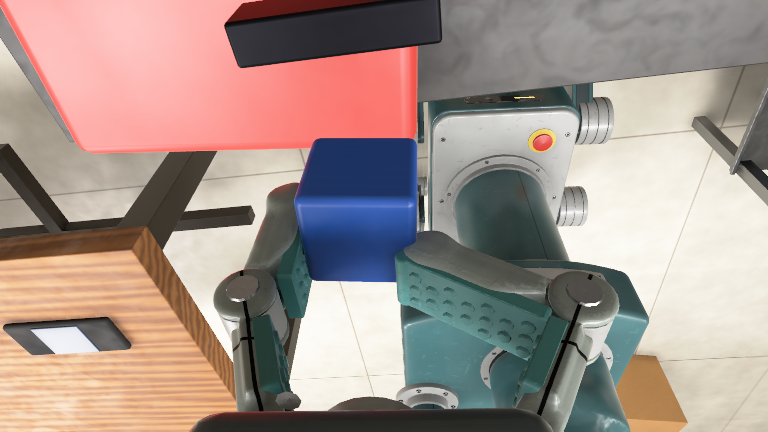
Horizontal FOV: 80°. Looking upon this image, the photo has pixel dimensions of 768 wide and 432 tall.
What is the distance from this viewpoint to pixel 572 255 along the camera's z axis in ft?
5.371

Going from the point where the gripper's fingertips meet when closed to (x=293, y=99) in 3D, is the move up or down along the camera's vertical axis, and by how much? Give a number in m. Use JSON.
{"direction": "up", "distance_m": 0.082}

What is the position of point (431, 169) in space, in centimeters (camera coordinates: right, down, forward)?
(9.0, -8.8, 87.3)

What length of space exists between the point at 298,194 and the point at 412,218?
0.024 meters

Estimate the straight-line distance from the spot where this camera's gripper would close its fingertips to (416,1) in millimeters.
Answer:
108

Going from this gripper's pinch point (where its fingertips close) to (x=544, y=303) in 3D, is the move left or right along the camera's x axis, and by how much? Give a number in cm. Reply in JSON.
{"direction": "right", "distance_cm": 3.0}

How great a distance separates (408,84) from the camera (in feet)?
1.007

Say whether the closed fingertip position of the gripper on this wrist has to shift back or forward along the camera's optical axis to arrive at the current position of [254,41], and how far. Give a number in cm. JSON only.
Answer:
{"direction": "forward", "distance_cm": 7.4}

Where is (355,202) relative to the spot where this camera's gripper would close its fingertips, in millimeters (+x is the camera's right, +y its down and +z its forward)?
(-8, -5, -25)

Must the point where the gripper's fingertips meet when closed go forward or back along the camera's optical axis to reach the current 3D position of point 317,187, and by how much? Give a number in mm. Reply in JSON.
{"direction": "back", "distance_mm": 22}

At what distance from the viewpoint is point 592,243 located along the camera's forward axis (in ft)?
5.239

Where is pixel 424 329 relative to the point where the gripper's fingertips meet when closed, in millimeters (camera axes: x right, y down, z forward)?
(47, 134, 434)

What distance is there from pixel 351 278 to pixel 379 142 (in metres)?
0.033

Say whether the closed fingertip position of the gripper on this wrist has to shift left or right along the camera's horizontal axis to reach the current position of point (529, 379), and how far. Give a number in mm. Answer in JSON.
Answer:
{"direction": "right", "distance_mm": 22}

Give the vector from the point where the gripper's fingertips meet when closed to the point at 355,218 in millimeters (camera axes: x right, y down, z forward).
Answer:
(-8, -2, -23)

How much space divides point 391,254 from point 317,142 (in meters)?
0.033

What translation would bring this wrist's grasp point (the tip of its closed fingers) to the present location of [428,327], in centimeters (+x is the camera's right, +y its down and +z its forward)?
(5.1, 13.1, 43.1)

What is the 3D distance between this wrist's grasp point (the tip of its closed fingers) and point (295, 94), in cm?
21.9

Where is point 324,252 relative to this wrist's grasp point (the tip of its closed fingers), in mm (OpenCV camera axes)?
(-16, 6, -16)

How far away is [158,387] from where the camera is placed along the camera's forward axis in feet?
2.792
